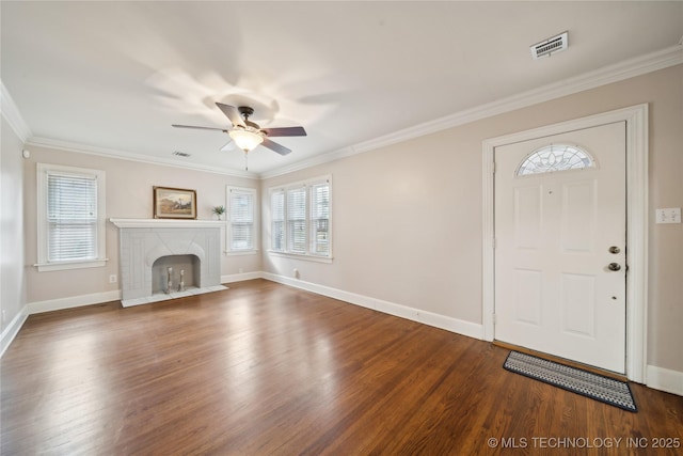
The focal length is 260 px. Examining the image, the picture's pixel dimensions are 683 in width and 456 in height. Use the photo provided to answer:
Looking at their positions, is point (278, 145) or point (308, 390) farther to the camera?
point (278, 145)

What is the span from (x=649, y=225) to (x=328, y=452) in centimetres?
294

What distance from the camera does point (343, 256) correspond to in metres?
4.53

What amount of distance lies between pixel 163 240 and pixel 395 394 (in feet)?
15.9

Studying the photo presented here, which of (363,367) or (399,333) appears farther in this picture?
(399,333)

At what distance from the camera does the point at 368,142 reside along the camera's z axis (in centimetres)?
400

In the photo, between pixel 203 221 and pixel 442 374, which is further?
pixel 203 221

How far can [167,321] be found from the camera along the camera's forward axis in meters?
3.53

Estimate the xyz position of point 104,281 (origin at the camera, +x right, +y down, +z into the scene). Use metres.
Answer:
(-4.06, 0.91, 4.41)

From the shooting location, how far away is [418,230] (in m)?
3.50

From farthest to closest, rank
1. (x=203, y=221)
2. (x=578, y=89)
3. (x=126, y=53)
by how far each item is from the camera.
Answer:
(x=203, y=221) → (x=578, y=89) → (x=126, y=53)

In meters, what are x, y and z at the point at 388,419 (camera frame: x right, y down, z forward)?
(0.32, 1.30, 1.75)

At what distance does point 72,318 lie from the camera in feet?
11.8

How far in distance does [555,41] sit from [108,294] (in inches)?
260

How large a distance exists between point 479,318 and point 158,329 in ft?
12.9

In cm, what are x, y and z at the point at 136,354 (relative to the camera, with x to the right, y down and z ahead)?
(-211, 129, 264)

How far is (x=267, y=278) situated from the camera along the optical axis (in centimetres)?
628

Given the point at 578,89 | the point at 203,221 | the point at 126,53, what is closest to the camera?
the point at 126,53

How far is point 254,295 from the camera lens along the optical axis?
15.9 ft

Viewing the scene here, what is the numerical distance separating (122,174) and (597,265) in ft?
21.9

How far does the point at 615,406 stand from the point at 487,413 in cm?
95

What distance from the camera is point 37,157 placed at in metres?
3.83

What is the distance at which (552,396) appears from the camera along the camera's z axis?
198 cm
